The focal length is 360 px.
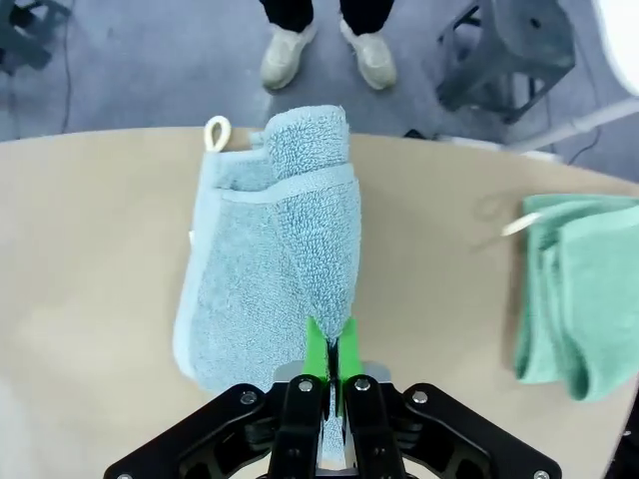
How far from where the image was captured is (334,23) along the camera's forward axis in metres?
1.130

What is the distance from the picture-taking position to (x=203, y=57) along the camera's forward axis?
3.723ft

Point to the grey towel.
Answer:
[270,259]

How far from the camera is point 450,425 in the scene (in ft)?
0.276

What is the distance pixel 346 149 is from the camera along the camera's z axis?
5.35 inches

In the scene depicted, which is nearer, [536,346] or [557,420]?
[536,346]

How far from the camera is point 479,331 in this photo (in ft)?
0.941

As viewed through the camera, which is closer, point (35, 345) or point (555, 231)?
point (555, 231)

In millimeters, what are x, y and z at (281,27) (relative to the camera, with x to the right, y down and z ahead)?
(-126, -699, 1005)

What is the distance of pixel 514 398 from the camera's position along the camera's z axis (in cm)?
29.1

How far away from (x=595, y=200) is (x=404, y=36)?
1.122m

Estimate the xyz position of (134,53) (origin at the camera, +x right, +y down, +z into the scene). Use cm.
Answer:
(-72.2, -75.0, 113.2)

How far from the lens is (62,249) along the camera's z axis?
0.280 m

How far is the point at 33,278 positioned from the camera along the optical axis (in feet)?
0.921

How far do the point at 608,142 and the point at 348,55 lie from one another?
45.86 inches

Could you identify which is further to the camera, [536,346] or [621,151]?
[621,151]

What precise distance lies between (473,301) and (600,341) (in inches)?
5.47

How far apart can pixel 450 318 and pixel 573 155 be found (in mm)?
1330
